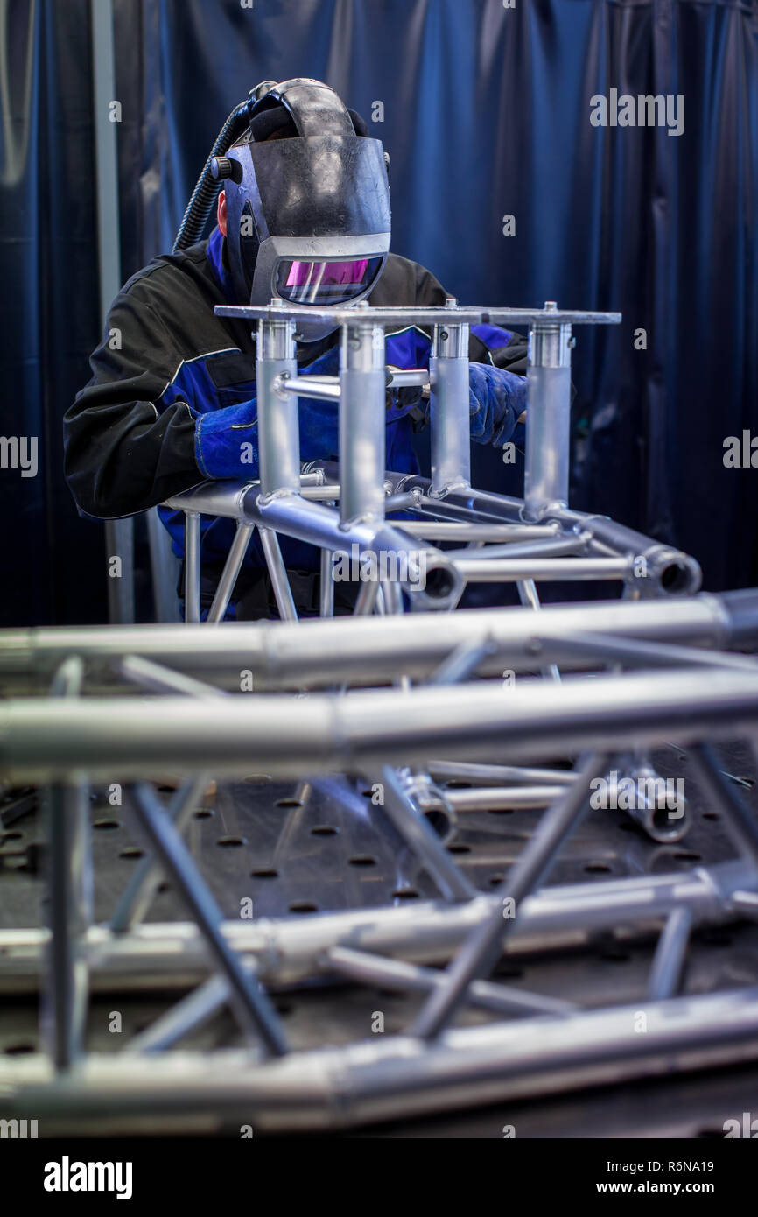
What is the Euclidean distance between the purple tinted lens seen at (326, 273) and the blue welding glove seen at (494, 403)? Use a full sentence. The Euclidean distance from the purple tinted lens seen at (326, 273) to the blue welding glove seen at (494, 403) measures 0.29 metres.
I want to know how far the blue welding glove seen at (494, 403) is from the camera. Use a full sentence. In this image, the depth of the blue welding glove seen at (494, 403) is roughly 2.62 metres.
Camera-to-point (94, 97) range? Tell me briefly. The distance from the camera to point (94, 97) is 3.37 metres.
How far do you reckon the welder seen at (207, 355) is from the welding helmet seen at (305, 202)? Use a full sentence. The Euclidean distance from the welder seen at (207, 355) to the welding helmet seen at (305, 202) measures 0.39 metres.
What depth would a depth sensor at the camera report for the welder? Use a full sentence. The range from the camera to the welder is 2.80 metres.
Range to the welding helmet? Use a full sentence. Relative to the camera, the welding helmet sits at a depth of 2.46 metres.
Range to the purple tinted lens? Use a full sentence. The purple tinted lens is at a depth of 2.52 metres.
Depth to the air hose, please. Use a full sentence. Judging by eye, the air hose is 2.71 metres from the camera.
